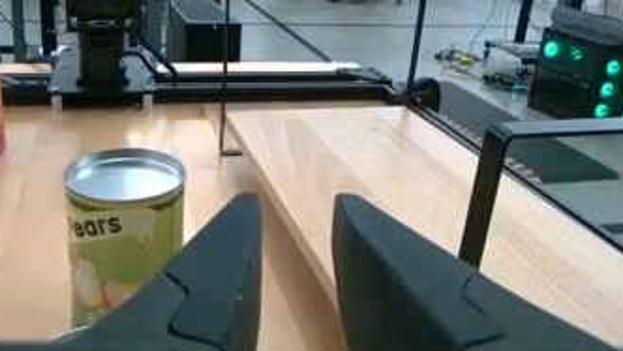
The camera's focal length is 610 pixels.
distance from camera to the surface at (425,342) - 7.3 centimetres
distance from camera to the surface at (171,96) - 74.2 centimetres
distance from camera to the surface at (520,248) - 40.4 centimetres
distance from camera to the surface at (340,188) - 45.7 centimetres
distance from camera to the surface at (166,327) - 6.1 centimetres
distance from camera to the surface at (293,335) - 37.1 centimetres
